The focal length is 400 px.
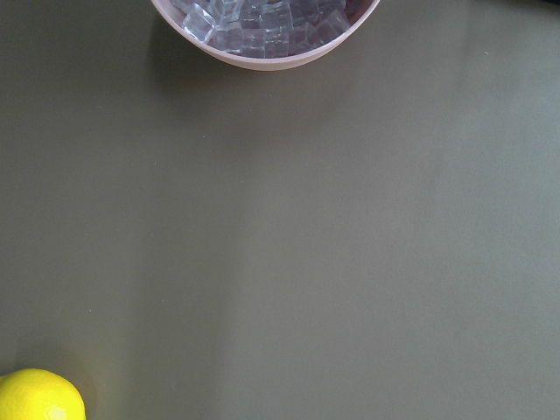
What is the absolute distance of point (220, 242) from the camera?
0.395m

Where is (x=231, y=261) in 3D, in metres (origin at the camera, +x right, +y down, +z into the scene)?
(-0.048, 0.051, 0.395)

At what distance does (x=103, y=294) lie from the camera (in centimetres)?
39.6

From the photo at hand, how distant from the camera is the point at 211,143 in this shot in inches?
15.55

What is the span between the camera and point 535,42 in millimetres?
393

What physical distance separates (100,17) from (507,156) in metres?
0.421

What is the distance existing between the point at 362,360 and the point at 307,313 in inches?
2.75

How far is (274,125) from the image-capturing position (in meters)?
0.395

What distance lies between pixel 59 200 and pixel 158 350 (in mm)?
176

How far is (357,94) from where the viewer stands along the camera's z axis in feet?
1.293

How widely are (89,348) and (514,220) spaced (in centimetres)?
43.2

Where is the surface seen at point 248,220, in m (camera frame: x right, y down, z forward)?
(-0.031, 0.012, 0.395)

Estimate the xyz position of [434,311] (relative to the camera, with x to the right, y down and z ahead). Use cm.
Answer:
(14.9, 9.9, 39.3)

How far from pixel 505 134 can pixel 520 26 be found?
0.350 feet

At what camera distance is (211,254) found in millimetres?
395

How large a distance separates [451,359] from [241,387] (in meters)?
0.206

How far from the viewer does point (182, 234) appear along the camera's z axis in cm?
39.5

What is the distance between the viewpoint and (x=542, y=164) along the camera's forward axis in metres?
0.392
